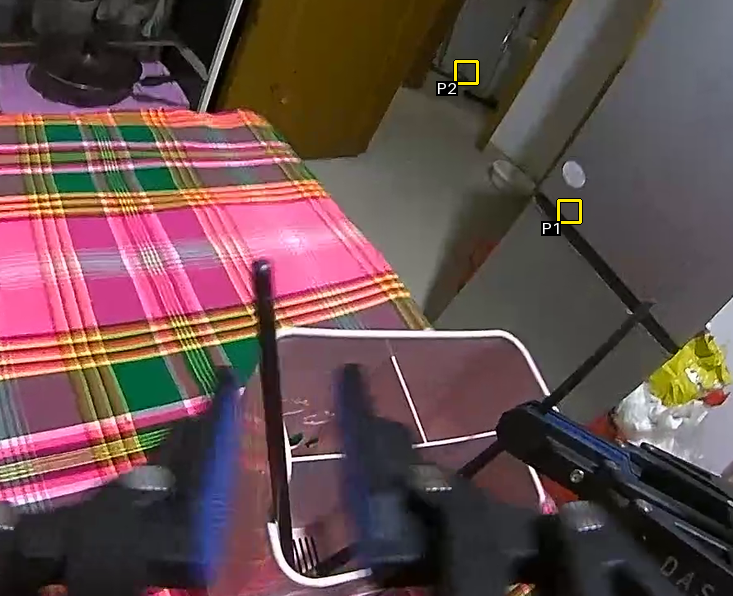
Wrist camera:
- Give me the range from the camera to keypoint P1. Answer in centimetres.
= 104.6
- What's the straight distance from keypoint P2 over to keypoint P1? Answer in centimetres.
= 292.9
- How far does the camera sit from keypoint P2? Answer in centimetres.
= 354.0
